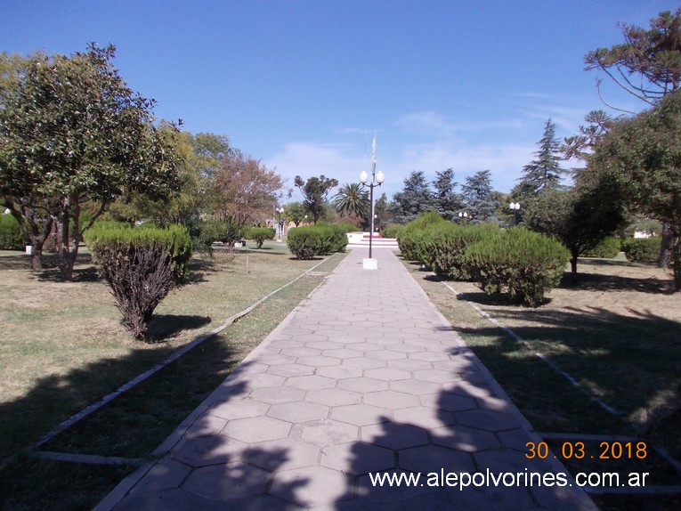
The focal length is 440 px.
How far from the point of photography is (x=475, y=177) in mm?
56856

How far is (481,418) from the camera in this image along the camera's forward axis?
3485mm

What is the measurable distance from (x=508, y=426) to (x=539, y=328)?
4.03 meters

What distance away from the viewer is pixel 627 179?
9.70 m

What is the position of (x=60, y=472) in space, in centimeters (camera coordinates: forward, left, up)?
(264, 166, -128)

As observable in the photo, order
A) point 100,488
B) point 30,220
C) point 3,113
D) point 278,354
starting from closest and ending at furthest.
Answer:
1. point 100,488
2. point 278,354
3. point 3,113
4. point 30,220

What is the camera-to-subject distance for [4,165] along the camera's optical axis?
8.42 m

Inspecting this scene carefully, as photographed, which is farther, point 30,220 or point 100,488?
point 30,220

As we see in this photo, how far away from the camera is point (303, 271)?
1733cm

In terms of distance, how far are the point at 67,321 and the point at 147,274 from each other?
6.80 ft

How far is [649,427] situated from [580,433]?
0.46m

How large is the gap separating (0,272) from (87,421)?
10.0 meters

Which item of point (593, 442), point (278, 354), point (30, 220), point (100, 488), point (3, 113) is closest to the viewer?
point (100, 488)

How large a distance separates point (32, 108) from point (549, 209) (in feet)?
43.3

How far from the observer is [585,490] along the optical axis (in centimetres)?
255

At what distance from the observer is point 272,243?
48664 millimetres

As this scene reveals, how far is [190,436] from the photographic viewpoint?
10.1ft

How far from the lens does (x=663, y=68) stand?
18.8 m

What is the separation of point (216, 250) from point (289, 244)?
561 cm

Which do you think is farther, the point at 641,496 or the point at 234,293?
the point at 234,293

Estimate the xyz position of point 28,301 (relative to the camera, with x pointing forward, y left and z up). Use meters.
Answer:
(7.82, 5.49, -0.80)

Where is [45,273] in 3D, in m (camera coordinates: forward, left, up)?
(11.45, 7.58, -0.47)

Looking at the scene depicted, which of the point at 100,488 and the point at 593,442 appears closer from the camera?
the point at 100,488
